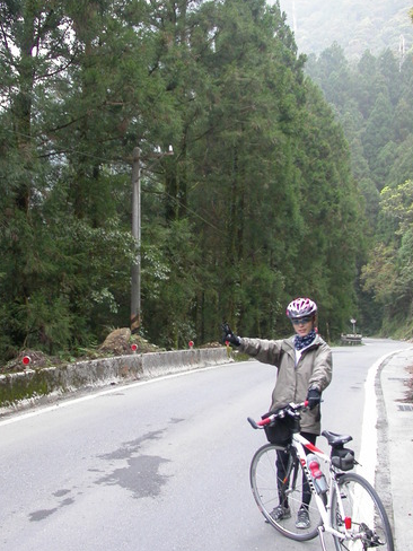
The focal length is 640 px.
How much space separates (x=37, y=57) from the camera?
17743mm

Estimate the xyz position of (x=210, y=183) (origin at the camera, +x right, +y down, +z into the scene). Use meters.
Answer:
(0.21, -4.99, 34.62)

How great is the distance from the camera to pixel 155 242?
83.3 feet

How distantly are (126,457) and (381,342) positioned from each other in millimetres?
61781

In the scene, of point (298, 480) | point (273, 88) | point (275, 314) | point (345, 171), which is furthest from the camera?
point (345, 171)

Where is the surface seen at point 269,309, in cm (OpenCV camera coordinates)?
(415, 229, 4230)

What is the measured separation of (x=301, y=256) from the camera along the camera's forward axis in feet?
162

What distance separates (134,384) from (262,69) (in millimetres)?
23121

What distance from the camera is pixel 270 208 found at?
36.4 meters

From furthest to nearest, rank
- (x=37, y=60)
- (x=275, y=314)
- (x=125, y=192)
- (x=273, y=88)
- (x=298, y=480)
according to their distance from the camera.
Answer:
(x=275, y=314) → (x=273, y=88) → (x=125, y=192) → (x=37, y=60) → (x=298, y=480)

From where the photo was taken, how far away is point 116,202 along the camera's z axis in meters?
25.3

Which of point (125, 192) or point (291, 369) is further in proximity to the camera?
point (125, 192)

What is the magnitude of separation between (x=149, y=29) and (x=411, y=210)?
4629 cm

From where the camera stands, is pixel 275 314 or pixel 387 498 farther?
pixel 275 314

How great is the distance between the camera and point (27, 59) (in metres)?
17.3

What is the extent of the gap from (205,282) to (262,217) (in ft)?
20.4

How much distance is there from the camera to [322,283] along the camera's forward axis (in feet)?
165

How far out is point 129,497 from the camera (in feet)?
18.8

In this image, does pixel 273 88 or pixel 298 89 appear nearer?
pixel 273 88

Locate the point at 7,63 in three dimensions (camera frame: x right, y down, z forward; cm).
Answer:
(-511, -543, 1626)

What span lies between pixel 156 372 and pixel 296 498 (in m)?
12.5

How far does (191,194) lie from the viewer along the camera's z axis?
117ft

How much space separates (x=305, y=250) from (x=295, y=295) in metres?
3.92
